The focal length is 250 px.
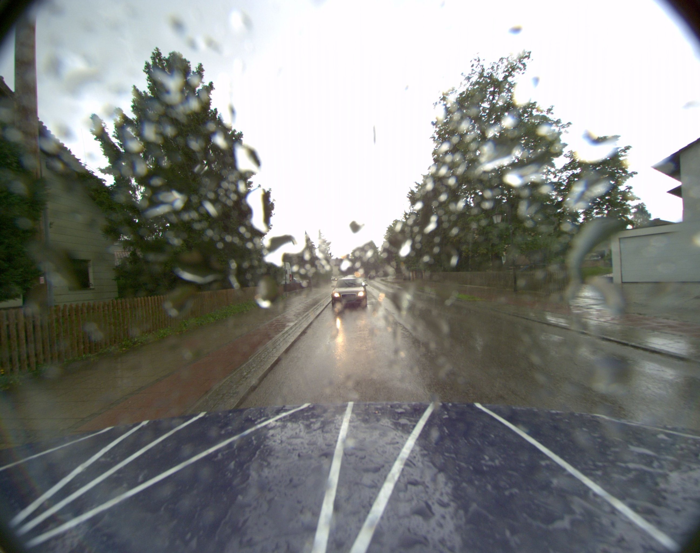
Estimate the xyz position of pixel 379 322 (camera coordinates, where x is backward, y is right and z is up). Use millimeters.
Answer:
(-8465, 971, -1477)

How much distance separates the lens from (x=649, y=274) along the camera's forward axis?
451 inches

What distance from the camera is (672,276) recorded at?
10.8 m

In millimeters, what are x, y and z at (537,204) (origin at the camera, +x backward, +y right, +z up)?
(-16402, 12379, 5001)

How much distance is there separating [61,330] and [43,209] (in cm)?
205

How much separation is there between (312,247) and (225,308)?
32.6 metres

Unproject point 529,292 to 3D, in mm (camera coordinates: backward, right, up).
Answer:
(-12160, 8807, -627)

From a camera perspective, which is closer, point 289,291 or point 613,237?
point 613,237

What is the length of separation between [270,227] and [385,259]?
4160cm

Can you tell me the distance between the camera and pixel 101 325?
16.1 ft

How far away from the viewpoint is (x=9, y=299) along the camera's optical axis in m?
3.68

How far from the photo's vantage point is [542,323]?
697 cm

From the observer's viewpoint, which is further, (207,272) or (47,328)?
(207,272)

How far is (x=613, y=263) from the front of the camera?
1232 centimetres

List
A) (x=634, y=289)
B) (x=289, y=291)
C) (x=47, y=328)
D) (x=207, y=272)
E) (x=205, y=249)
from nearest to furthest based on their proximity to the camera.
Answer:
(x=47, y=328), (x=205, y=249), (x=207, y=272), (x=634, y=289), (x=289, y=291)

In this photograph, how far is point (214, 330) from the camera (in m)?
8.07

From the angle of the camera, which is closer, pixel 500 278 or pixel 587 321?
pixel 587 321

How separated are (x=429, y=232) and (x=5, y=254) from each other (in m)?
23.4

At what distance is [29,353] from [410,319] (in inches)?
345

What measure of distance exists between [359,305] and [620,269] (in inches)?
515

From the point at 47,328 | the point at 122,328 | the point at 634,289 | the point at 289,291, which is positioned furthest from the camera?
the point at 289,291

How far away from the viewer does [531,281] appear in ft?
39.4

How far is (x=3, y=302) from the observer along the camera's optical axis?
12.3 feet
